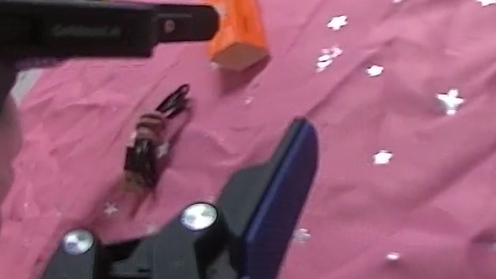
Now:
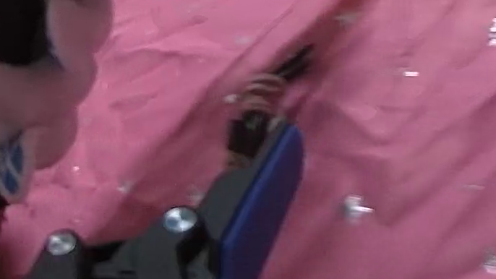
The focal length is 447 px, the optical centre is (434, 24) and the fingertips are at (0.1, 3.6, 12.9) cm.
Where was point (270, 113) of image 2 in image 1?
[156, 140]
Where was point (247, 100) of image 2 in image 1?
[139, 132]
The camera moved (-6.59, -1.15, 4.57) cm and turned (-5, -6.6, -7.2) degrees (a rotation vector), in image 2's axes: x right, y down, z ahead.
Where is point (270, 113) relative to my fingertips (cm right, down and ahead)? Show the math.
Same point in image 1: (156, 140)
Lens distortion: too large to triangulate
Estimated depth ≈ 18.7 cm
Right of the camera ≈ -7.3 cm
Down from the camera ≈ 4.0 cm
Offset = (right, down, depth) − fingertips = (-7.3, 4.0, 18.7) − (0.1, 3.6, 12.9) = (-7.4, 0.4, 5.8) cm
Would the fingertips close on that exact spot? no
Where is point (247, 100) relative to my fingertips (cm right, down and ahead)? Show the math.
Same point in image 1: (139, 132)
Lens distortion: too large to triangulate
Estimated depth ≈ 18.3 cm
Right of the camera ≈ -8.3 cm
Down from the camera ≈ 3.4 cm
Offset = (right, down, depth) − fingertips = (-8.3, 3.4, 18.3) − (0.1, 3.6, 12.9) = (-8.4, -0.2, 5.4) cm
Would the fingertips close on that exact spot? no
